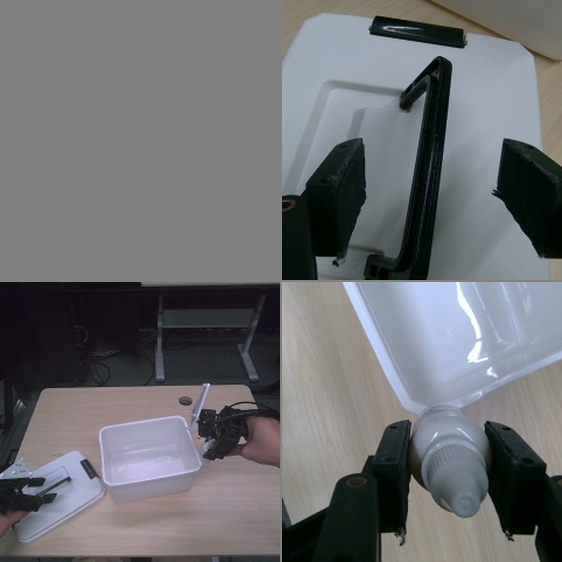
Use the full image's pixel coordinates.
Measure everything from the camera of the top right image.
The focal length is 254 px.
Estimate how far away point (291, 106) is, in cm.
15.9
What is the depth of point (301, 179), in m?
0.147
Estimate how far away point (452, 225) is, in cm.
13.9
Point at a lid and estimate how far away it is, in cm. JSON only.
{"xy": [496, 105], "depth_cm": 16.6}
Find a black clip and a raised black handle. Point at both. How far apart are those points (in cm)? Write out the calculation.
Black clip: pixel (417, 30), depth: about 18.2 cm
Raised black handle: pixel (431, 145), depth: about 10.2 cm
Offset in the image plane: about 8.1 cm
Depth offset = 18.2 - 10.2 = 8.0 cm
Distance = sqrt(offset in the image plane^2 + depth offset^2) = sqrt(8.1^2 + 8.0^2) = 11.4 cm
